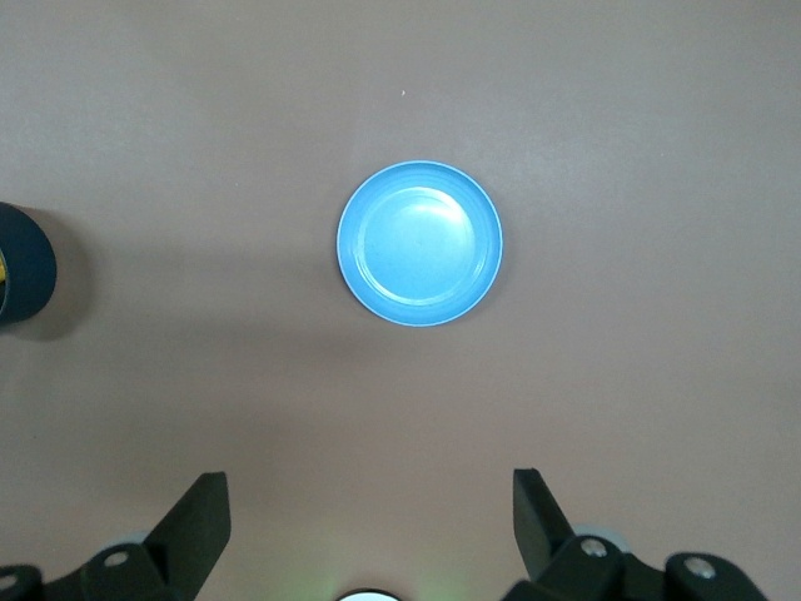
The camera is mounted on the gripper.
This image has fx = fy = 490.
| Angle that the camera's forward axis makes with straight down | 12 degrees |
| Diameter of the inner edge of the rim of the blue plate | 183 mm |
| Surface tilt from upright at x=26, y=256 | 7 degrees |
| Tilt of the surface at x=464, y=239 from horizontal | 1 degree |
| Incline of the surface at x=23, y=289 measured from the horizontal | 84 degrees |
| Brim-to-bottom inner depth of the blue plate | 14 mm |
